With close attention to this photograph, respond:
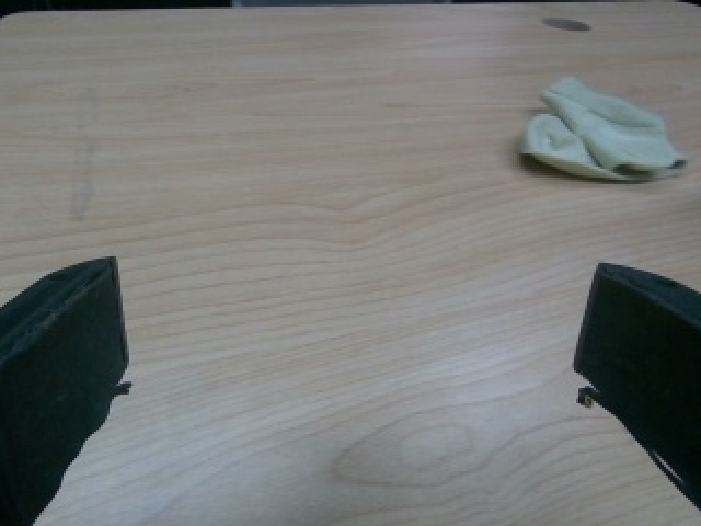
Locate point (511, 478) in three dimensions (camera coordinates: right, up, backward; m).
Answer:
(0.046, -0.062, -0.141)

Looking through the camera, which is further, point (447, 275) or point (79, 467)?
point (447, 275)

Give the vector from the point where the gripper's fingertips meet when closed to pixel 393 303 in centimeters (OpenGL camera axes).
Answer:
(1.7, -0.8, -7.5)

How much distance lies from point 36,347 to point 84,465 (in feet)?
0.291

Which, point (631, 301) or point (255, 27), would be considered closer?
point (631, 301)

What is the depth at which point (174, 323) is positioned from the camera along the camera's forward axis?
0.169m

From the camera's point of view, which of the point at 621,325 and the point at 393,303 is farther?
the point at 393,303

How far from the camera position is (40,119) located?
273mm

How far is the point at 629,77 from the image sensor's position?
41.7 centimetres

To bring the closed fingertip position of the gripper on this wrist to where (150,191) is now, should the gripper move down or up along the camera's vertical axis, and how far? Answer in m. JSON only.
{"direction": "up", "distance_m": 0.043}

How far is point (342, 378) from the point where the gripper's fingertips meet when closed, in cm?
5.5

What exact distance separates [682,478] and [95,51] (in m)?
0.436

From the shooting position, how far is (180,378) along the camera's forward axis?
15.2 cm

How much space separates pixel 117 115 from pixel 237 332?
0.196 metres

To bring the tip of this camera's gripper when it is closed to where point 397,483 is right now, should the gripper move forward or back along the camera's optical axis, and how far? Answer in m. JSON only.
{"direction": "forward", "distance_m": 0.022}

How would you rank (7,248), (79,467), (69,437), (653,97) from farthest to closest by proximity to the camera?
(653,97) → (7,248) → (79,467) → (69,437)

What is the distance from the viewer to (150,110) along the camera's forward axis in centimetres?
29.3

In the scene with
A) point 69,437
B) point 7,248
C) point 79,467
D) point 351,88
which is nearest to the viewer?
point 69,437

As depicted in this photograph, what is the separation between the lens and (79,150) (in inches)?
9.88

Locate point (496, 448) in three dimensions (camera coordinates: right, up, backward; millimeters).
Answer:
(44, -56, -148)

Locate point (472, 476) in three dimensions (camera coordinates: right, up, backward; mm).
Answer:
(35, -62, -140)

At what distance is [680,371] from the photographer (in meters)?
0.075

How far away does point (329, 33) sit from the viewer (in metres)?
0.447

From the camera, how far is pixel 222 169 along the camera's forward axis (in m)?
0.250

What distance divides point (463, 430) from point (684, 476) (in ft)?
0.264

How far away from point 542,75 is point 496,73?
0.039 meters

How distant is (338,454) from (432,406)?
0.116ft
